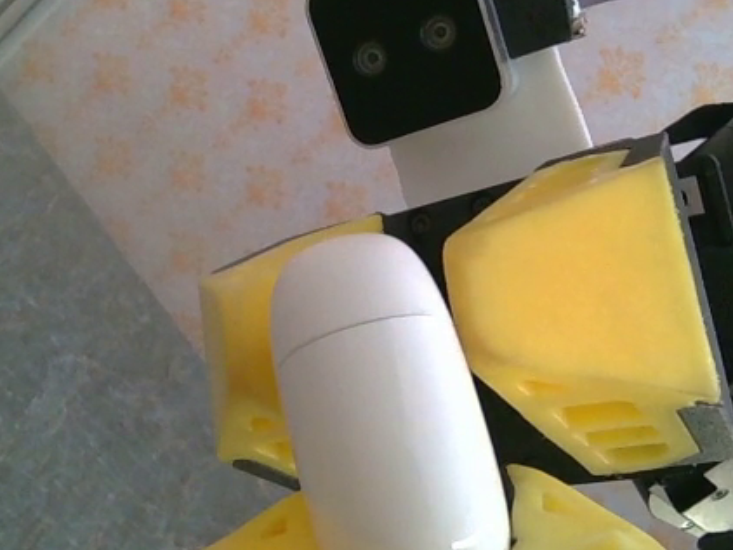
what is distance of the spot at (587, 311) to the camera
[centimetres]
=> 8.1
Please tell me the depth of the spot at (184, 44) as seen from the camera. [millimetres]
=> 765
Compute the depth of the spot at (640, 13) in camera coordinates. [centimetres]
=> 66.0
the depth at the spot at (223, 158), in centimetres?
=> 77.4
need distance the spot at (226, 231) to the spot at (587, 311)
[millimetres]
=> 730
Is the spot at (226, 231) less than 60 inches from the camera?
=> yes
